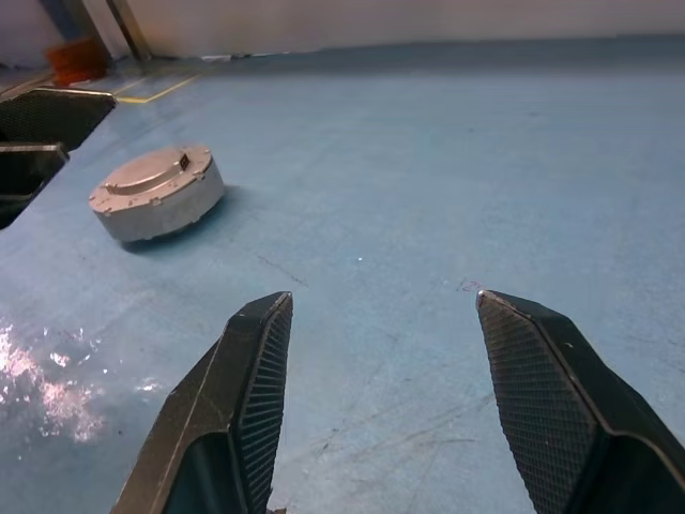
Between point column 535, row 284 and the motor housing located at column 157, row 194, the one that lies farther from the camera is the motor housing located at column 157, row 194.
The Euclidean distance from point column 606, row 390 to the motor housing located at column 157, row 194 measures 293 mm.
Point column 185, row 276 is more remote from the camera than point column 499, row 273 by 55 mm.
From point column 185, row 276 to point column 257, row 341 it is 219 mm.
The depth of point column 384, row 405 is 178 mm.
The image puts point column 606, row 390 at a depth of 65 mm.
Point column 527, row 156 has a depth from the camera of 306 mm.
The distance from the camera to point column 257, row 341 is 76 mm.
